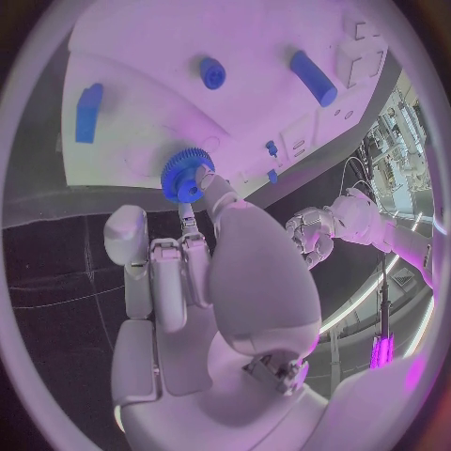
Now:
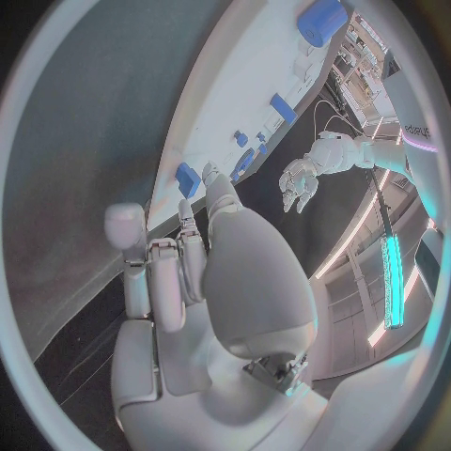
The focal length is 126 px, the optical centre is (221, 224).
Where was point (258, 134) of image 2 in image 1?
[270, 143]
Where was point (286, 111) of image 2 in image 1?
[319, 76]
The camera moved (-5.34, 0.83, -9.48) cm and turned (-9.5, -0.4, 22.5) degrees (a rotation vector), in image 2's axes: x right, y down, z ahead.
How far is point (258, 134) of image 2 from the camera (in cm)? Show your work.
Match in image 1: (270, 143)
Lens distortion: too large to triangulate
Estimated depth: about 24.1 cm
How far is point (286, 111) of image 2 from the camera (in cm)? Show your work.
Match in image 1: (319, 76)
Lens distortion: too large to triangulate
Estimated depth: about 12.6 cm
